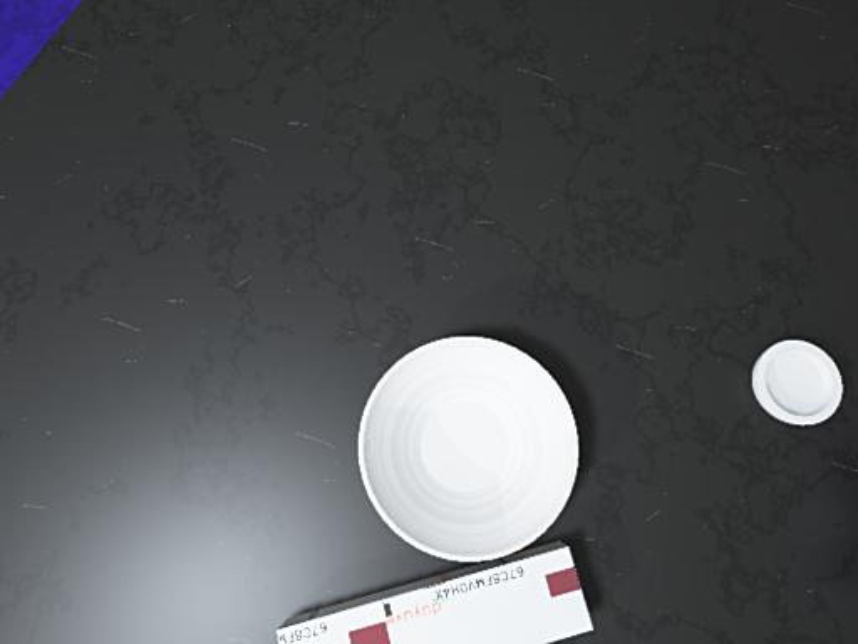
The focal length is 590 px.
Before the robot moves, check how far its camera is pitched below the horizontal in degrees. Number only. 77
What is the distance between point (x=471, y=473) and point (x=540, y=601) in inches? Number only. 3.1
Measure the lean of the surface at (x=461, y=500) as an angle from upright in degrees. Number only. 50
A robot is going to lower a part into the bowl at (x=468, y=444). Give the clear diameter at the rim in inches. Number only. 4.7
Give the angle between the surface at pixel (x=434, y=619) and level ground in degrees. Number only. 0
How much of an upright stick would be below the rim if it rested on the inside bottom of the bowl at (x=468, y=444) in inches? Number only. 1.3
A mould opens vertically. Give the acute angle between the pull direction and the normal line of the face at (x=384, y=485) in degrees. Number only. 48
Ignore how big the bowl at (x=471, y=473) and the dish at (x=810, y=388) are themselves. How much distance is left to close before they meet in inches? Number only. 5.0
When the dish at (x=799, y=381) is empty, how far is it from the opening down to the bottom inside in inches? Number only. 0.3
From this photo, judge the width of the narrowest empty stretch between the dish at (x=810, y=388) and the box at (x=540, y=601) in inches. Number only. 6.0
